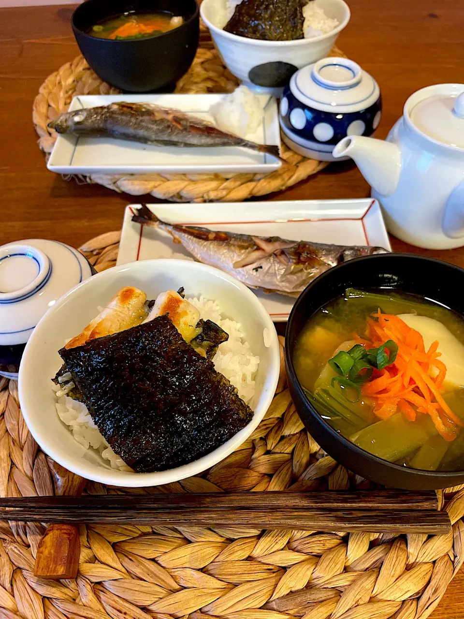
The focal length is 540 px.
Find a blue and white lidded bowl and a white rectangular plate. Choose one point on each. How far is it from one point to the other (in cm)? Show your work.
Blue and white lidded bowl: pixel (328, 107), depth ≈ 44.2 cm
White rectangular plate: pixel (264, 225), depth ≈ 44.1 cm
Offset in the image plane ≈ 11.0 cm
Depth offset = 44.2 - 44.1 = 0.1 cm
Distance = √(offset in the image plane² + depth offset²) = √(11.0² + 0.1²) = 11.0 cm
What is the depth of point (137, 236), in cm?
42.7
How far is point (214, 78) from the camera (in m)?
0.561
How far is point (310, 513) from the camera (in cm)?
28.1
